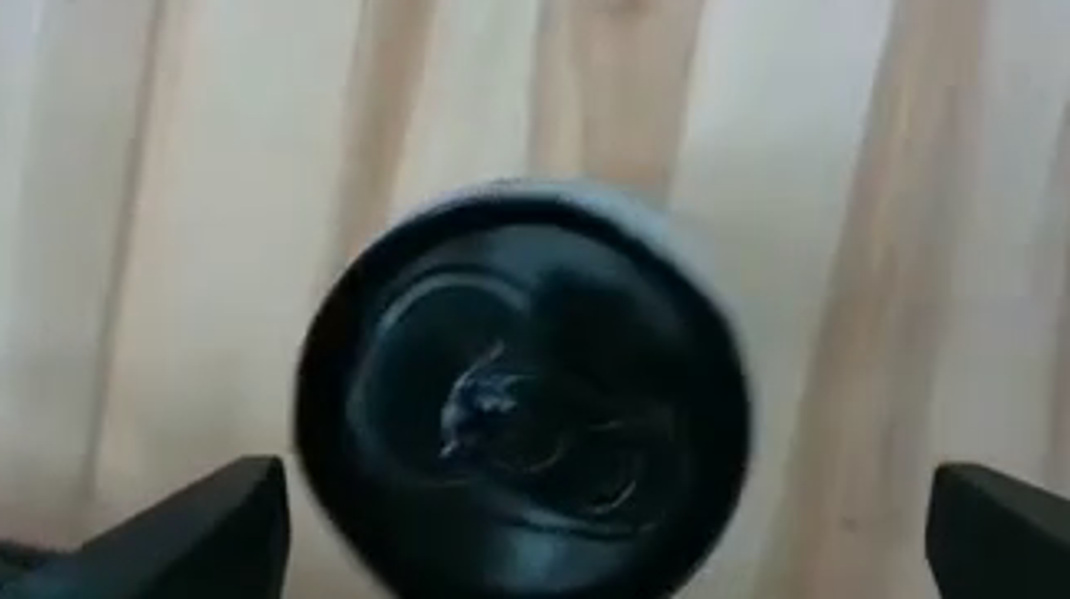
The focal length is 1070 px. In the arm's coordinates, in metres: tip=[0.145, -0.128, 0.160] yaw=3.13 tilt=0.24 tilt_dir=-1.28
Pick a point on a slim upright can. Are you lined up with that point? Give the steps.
Slim upright can: at (521, 406)
Where the gripper would land: (611, 489)
Offset right in the picture: about -0.009 m
Offset up in the picture: about 0.009 m
Picture right, in the arm's axes = (cos(yaw), sin(yaw)) = (cos(3.13), sin(3.13)) = (-1.000, 0.012)
Picture up, in the arm's axes = (-sin(yaw), cos(yaw)) = (-0.012, -1.000)
Move = offset right * picture right + offset up * picture up = -0.009 * (-1.000, 0.012) + 0.009 * (-0.012, -1.000) = (0.009, -0.009) m
Target = tip + move = (0.145, -0.128) + (0.009, -0.009) = (0.154, -0.137) m
Distance to move = sqrt(0.009^2 + (-0.009)^2) = 0.013 m
Lined up (within 0.02 m)? 0.013 < 0.02, so yes
